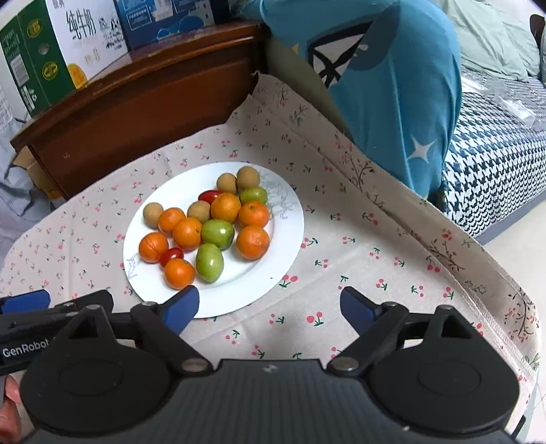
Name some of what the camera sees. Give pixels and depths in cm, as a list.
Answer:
- blue pillow [386,74]: 14.8 cm

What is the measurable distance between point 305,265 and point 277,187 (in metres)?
0.102

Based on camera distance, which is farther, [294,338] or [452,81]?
[294,338]

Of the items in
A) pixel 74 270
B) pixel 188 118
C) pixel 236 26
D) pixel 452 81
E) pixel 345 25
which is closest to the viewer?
pixel 452 81

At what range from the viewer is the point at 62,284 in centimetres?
25.2

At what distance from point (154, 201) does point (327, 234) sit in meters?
0.218

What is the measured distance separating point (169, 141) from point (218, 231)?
0.896ft

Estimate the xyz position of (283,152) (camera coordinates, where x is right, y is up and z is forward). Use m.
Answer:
(0.014, 0.095, 0.338)

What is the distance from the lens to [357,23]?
148 millimetres

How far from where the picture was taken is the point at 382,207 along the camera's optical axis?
230 millimetres

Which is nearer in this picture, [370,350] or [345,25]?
[370,350]

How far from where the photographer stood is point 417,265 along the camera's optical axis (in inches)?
8.45

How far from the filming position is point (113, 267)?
26.3 centimetres

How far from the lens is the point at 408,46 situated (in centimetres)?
12.4

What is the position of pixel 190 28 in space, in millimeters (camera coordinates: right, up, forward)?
(-181, 434, 427)

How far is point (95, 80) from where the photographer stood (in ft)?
0.896

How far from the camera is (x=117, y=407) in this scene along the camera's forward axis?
0.113 feet

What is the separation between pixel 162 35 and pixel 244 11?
0.709ft
